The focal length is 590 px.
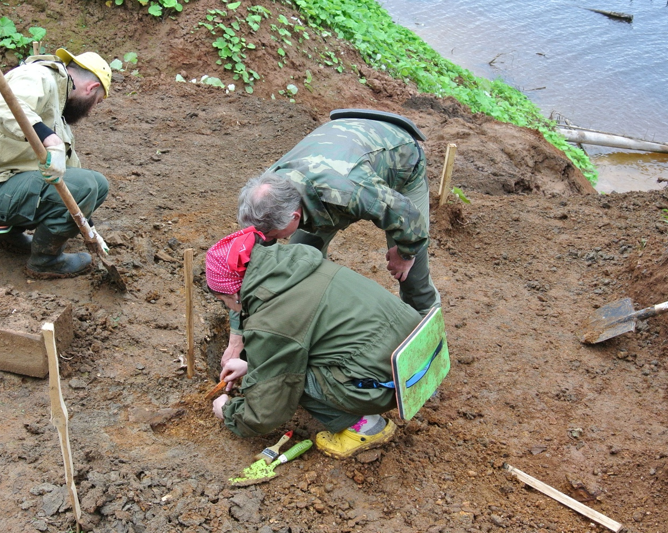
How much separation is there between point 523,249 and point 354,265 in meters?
1.68

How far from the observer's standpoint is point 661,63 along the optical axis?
13182mm

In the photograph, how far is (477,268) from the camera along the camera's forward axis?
5274mm

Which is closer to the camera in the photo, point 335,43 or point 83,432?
point 83,432

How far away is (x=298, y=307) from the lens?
2.52m

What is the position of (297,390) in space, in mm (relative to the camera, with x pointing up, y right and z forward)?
(-564, -164, 2683)

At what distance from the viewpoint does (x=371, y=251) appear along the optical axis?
5.22m

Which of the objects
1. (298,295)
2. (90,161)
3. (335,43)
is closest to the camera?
(298,295)

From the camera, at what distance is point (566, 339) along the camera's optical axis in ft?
14.2

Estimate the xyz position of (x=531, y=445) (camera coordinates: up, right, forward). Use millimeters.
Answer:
(-1017, 1123, 3357)

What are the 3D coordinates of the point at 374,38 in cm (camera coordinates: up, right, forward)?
(360, 65, 937)

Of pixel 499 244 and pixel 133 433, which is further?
pixel 499 244

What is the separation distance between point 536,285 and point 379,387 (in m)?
2.76

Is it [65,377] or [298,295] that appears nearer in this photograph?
[298,295]

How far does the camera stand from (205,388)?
11.0 ft

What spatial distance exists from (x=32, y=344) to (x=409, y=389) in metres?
1.92

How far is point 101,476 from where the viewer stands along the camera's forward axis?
2595 millimetres

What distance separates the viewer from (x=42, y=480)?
2555 millimetres

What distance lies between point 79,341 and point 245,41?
16.4 ft

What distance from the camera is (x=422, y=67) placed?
935 centimetres

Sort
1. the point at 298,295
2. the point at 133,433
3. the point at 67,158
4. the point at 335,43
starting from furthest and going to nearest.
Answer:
1. the point at 335,43
2. the point at 67,158
3. the point at 133,433
4. the point at 298,295

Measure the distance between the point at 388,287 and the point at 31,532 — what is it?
307 cm

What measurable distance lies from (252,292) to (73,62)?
2328mm
